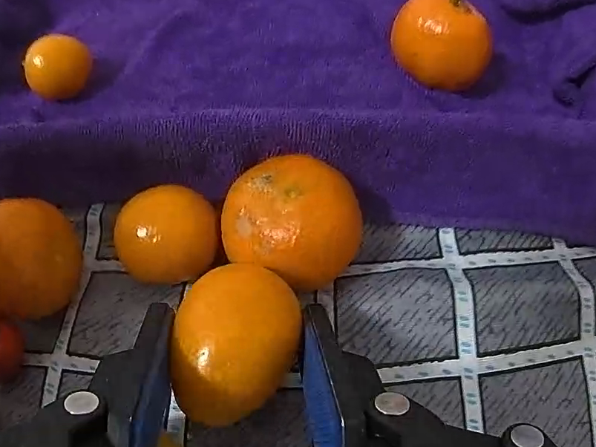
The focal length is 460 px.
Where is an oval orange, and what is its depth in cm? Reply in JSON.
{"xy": [234, 344], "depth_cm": 10.0}
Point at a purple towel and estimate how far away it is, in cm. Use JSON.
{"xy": [272, 52], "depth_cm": 21.4}
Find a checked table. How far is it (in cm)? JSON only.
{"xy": [511, 312], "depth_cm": 11.8}
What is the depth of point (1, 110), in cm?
22.3
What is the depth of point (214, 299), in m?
0.107
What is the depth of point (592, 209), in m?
0.122
